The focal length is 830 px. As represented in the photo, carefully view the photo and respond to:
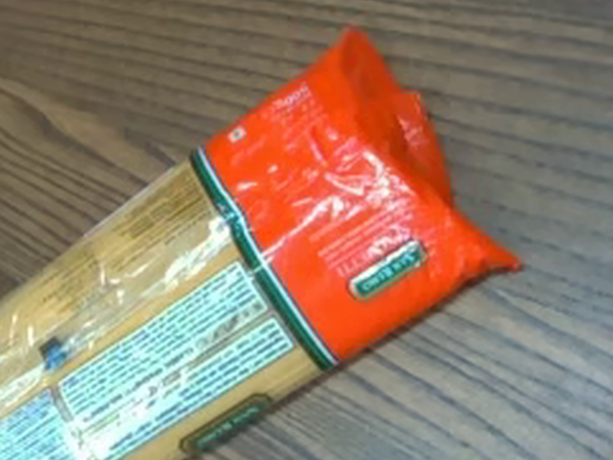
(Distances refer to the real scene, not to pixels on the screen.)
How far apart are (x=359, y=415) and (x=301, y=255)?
57 mm

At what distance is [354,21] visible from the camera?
30.8 cm

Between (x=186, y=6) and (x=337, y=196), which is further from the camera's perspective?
(x=186, y=6)

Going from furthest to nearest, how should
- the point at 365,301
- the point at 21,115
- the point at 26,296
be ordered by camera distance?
1. the point at 21,115
2. the point at 26,296
3. the point at 365,301

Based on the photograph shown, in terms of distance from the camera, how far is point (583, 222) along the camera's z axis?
10.42 inches

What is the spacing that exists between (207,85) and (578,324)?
15.9 cm

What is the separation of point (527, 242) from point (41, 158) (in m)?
0.194

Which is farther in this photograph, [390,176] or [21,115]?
[21,115]

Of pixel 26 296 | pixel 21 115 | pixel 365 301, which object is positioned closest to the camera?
pixel 365 301

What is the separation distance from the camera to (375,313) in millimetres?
255

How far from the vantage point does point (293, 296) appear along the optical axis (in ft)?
0.832

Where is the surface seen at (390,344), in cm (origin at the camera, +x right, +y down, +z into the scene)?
(2.6, 3.7, 27.2)

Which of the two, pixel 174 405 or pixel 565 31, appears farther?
pixel 565 31

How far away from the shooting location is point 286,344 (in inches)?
10.05

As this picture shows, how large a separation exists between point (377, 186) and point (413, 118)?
0.034 m

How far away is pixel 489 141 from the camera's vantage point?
28.1 centimetres

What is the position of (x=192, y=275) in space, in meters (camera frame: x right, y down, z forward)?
(-0.037, 0.015, 0.261)

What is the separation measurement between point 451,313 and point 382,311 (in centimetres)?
2.6

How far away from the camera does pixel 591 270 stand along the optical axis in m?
0.260

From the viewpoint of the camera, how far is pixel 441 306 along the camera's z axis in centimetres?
27.0

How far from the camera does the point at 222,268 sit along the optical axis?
259 millimetres

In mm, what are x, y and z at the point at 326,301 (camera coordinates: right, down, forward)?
(5, 22, 253)

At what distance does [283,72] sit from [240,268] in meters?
0.090
